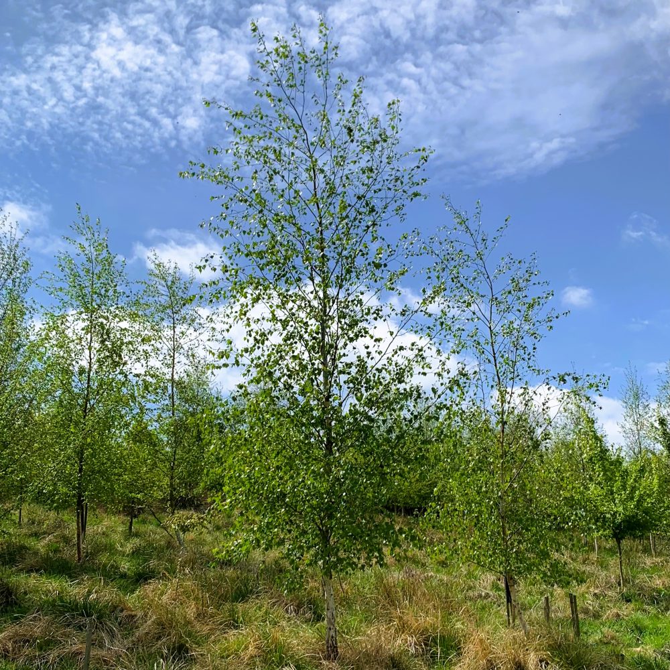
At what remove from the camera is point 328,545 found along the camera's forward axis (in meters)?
6.56

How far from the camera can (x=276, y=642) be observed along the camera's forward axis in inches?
292

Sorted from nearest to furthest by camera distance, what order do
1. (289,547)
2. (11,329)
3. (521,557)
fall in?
(289,547) < (521,557) < (11,329)

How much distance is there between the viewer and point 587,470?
58.5 feet

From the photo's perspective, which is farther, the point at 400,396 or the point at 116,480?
the point at 116,480

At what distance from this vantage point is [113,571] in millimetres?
12375

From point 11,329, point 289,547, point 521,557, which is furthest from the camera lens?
point 11,329

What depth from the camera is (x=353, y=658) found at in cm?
702

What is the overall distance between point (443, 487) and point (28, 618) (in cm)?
734

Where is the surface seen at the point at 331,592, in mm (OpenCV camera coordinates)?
(-51, 3574, 7156)

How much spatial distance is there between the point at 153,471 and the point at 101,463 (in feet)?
5.76

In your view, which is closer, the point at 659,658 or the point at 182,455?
the point at 659,658

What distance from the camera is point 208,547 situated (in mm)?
15125

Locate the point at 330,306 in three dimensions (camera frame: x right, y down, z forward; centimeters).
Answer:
(-6, -42, 762)

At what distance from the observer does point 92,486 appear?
41.8ft

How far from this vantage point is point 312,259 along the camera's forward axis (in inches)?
290

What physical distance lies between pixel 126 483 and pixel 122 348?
3761 mm

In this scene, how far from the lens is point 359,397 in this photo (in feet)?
23.6

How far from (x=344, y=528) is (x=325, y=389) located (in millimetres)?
1871

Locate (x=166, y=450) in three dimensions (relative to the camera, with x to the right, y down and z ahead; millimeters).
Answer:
(-4729, 3243, 14477)

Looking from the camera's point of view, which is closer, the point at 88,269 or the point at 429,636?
the point at 429,636

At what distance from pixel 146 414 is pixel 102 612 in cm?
632

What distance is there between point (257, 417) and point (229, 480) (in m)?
0.90
